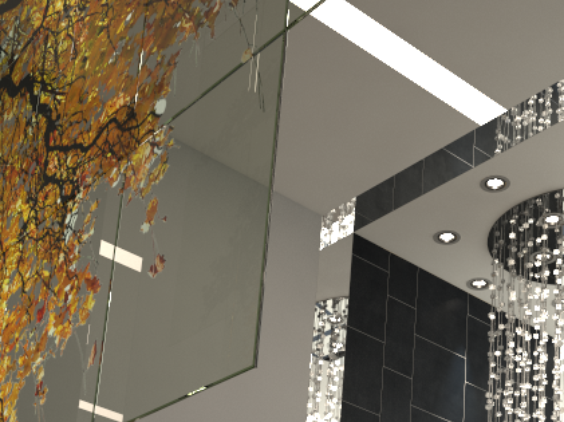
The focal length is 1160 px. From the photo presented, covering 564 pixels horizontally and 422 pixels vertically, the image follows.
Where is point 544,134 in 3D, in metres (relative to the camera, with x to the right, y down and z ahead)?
(1.57, -0.42, 7.46)

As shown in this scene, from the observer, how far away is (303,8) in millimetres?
1916

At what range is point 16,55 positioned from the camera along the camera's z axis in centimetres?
296

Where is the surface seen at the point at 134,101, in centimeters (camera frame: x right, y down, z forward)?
(-28, -20, 231)

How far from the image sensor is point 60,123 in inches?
101

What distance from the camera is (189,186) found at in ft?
6.55

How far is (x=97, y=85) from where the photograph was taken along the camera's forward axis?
248cm

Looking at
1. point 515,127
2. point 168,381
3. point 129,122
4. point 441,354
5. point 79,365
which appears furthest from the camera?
point 441,354

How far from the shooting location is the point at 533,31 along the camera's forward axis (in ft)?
22.1

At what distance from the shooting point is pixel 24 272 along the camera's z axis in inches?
96.2

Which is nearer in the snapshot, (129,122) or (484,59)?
(129,122)

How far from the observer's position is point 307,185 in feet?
26.5

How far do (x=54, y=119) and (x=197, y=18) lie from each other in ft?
1.77

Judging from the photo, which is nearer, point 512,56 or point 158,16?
point 158,16

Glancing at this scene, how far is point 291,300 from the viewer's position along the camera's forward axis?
7.88 meters

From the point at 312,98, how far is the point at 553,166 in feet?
5.34

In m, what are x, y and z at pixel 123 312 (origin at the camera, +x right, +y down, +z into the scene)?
(-0.27, 0.17, 2.02)

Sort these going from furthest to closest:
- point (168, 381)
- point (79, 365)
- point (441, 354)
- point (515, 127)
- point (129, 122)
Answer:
point (441, 354)
point (515, 127)
point (129, 122)
point (79, 365)
point (168, 381)

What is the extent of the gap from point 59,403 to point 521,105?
18.1ft

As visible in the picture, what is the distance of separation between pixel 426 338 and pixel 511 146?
170cm

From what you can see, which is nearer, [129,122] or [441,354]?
[129,122]

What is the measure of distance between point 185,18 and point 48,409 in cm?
74

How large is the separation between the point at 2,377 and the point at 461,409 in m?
6.67
